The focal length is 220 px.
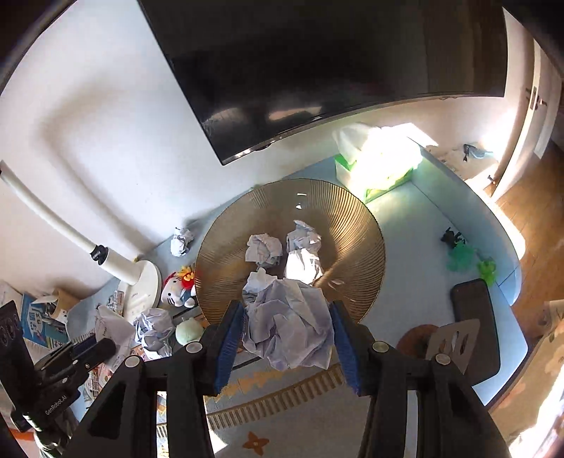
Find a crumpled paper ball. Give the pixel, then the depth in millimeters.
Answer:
(290, 323), 102 millimeters

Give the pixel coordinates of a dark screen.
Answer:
(317,70)

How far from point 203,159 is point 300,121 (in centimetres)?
21.0

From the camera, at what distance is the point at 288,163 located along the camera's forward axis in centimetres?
45.8

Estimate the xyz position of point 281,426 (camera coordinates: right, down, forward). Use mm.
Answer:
(-1, 248, 213)

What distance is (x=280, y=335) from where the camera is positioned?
10.1 cm

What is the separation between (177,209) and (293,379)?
0.405m

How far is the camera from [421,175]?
353 millimetres

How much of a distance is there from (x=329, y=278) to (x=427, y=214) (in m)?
0.223

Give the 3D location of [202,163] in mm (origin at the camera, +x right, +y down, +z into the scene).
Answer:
(-160, -158, 392)

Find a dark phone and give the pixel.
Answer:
[475,306]

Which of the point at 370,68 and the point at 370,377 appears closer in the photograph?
the point at 370,377

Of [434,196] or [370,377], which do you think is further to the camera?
[434,196]

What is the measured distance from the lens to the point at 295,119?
27.9cm

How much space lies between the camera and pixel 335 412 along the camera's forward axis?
210 millimetres

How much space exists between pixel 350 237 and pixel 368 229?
0.034m

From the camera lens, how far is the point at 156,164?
354 millimetres

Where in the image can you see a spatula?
(452, 341)

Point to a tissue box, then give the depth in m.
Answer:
(381, 165), 0.343 m

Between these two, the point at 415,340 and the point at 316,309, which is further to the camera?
the point at 415,340

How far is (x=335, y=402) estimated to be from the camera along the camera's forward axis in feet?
0.714

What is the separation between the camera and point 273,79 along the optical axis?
223mm
